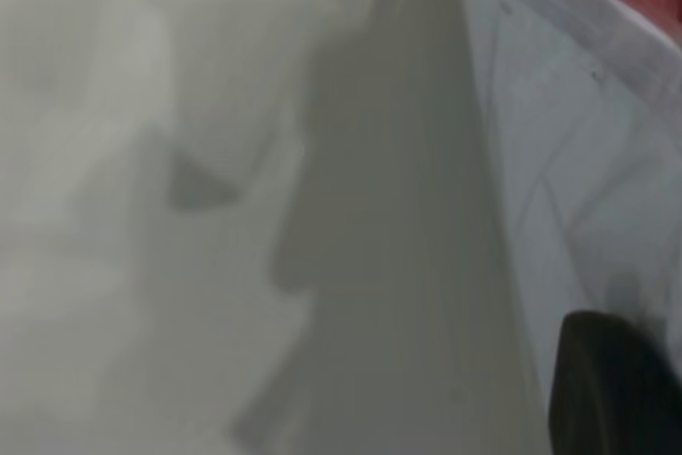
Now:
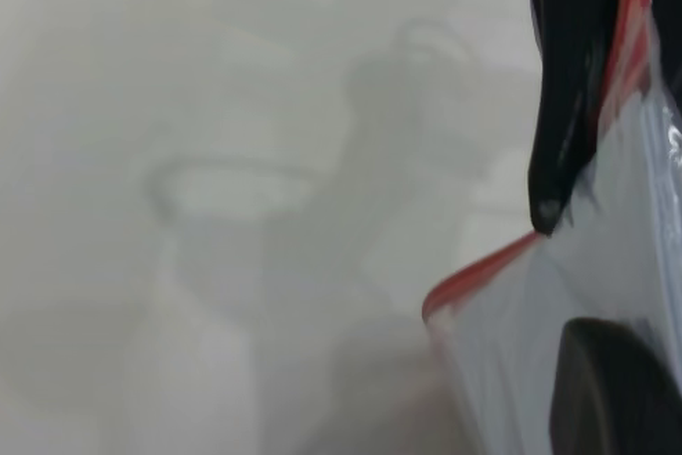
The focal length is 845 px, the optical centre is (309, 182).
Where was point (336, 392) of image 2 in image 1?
[288, 157]
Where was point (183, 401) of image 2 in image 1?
[80, 179]
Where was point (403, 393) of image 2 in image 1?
[374, 154]
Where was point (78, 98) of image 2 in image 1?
out of view
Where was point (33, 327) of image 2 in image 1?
out of view
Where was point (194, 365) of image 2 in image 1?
[94, 131]
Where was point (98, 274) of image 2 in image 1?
out of view
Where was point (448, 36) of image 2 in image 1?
out of view
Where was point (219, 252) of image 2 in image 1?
out of view
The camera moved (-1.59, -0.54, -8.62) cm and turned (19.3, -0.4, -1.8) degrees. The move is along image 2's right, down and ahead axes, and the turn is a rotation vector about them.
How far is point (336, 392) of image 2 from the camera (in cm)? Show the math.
Same point in image 1: (288, 157)
Lens distortion: small
Corrected for the turn = (288, 157) rotated by (-19.3, 0.4, 1.8) degrees = (289, 449)
Disparity in y = 449 - 392 = 57 px
Pixels from centre = 449 - 182 = 267 px
Depth = (focal length * move down - pixels from centre * move ahead) / disparity = (845 * (-0.54) - 267 * (-8.62)) / 57 = (-456.3 - (-2301.54)) / 57 = 1845.24 / 57 = 32.4 cm
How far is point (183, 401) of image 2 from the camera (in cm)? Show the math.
Same point in image 1: (80, 179)
Lens distortion: small
Corrected for the turn = (80, 179) rotated by (-19.3, 0.4, 1.8) degrees = (69, 466)
Disparity in x = 69 - 183 = -114 px
Pixels from centre = 69 - 309 = -240 px
Depth = (focal length * move right - pixels from centre * move ahead) / disparity = (845 * (-1.59) - (-240) * (-8.62)) / (-114) = (-1343.55 - 2068.8) / (-114) = -3412.35 / (-114) = 29.9 cm
